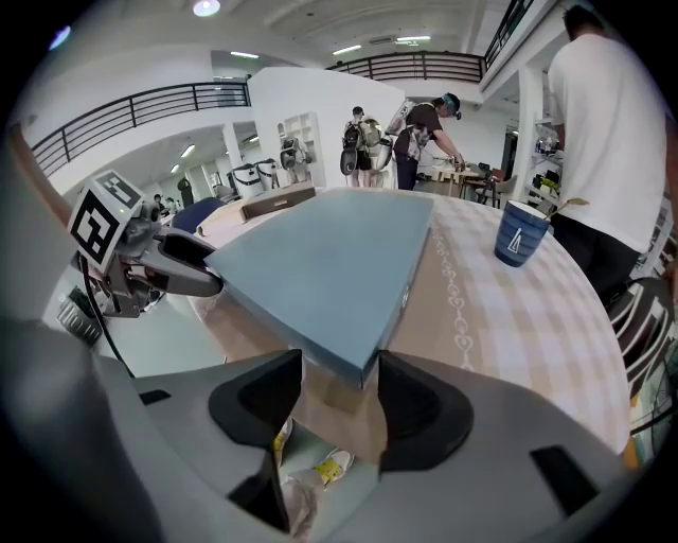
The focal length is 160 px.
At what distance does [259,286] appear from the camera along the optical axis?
0.118 metres

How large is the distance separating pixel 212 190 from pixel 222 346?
10.596 metres

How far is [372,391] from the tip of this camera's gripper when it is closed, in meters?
0.051

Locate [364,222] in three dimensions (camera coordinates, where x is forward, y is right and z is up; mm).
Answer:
(161, 26, 53)

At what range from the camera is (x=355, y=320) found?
0.310 feet

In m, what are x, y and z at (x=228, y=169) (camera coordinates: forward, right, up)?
(6.571, -5.901, 5.476)

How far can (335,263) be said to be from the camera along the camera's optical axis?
12.5cm

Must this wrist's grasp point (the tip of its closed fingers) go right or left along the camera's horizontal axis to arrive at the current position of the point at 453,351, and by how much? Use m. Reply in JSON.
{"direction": "right", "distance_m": 0.111}

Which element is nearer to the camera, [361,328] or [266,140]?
[361,328]

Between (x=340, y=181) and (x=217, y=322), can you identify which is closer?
(x=217, y=322)

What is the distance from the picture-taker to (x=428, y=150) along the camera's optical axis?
3.747 m

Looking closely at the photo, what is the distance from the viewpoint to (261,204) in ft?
1.508

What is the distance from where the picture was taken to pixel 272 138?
10.585 feet

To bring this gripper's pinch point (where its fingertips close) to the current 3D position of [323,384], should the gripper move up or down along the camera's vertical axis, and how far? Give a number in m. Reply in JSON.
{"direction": "down", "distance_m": 0.038}

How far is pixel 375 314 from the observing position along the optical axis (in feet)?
0.317

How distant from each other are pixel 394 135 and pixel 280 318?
197.9 centimetres

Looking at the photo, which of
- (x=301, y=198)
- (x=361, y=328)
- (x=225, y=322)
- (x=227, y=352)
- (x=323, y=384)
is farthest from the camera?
(x=301, y=198)

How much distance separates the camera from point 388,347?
13.4cm

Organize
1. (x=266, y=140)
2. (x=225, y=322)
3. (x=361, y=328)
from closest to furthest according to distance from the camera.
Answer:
1. (x=361, y=328)
2. (x=225, y=322)
3. (x=266, y=140)

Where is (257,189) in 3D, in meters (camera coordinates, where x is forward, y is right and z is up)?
(3.475, -2.046, 2.082)

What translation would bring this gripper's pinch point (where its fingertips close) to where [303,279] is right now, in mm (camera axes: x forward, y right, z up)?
(11, -20, 48)

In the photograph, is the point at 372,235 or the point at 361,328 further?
the point at 372,235

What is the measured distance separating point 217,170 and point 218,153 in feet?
5.028

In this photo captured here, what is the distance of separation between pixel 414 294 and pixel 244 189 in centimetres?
435.2

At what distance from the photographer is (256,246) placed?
14.8 cm

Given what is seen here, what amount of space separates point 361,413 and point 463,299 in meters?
0.162

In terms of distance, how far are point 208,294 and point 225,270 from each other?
0.113 ft
